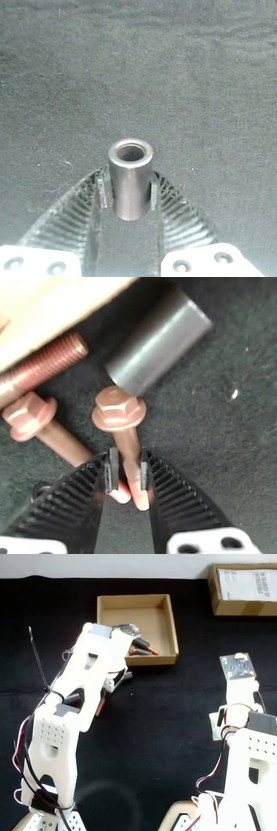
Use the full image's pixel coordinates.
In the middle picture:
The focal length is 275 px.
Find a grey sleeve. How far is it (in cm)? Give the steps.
Position in the image: (158, 343)
Endpoints: (114, 383), (194, 303)
Apparent span = sqrt((194 - 114)**2 + (383 - 303)**2) = 113 px
Real span ~ 3.6 cm
Depth = focal length * real span / apparent span = 275 * 3.6 / 113 = 8.8 cm
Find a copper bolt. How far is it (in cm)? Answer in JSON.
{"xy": [121, 413], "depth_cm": 9.9}
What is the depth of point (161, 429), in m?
0.117
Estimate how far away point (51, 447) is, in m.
0.118
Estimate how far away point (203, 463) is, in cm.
13.3
